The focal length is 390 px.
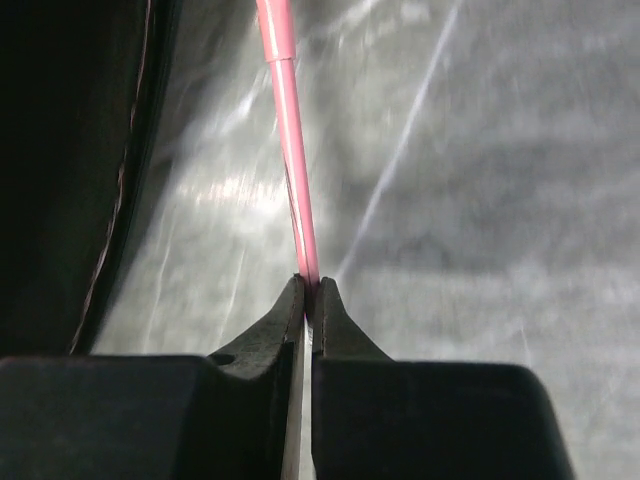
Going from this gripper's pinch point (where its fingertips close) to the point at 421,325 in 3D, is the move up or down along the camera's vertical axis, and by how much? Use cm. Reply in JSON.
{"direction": "down", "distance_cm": 2.2}

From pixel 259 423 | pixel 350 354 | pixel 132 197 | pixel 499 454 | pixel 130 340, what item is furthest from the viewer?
pixel 130 340

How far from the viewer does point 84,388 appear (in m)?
0.032

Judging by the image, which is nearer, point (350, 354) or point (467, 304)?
point (350, 354)

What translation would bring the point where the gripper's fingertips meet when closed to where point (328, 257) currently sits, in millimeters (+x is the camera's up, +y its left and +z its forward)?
(10, -6, 19)

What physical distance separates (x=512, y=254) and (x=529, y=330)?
4.1 centimetres

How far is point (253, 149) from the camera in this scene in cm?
15.0

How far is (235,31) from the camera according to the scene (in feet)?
0.433

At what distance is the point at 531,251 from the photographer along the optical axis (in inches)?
6.25

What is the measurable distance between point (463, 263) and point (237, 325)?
0.356ft

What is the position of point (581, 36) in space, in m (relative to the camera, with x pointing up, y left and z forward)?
(0.064, -0.081, 0.124)

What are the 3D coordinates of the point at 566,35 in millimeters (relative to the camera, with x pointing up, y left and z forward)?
(65, -76, 124)

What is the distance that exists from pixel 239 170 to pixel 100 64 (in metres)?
0.061

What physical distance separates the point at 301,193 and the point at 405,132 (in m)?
0.047

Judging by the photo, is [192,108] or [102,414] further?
[192,108]

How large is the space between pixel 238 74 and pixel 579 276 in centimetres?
15.7

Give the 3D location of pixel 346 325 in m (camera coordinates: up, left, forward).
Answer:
(-0.021, -0.005, 0.096)

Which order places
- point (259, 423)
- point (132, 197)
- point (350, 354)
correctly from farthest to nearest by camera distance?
point (132, 197)
point (350, 354)
point (259, 423)

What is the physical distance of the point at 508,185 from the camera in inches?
5.81

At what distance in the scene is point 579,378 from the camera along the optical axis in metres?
0.186

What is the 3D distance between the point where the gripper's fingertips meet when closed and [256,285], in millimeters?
40

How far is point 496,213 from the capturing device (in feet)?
0.502

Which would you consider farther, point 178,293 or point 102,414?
point 178,293

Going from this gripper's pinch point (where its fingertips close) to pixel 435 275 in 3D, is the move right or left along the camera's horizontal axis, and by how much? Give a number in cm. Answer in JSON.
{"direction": "right", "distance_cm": 5.1}

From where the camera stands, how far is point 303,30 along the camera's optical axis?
13.0 cm

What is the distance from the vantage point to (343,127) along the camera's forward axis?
0.470 ft
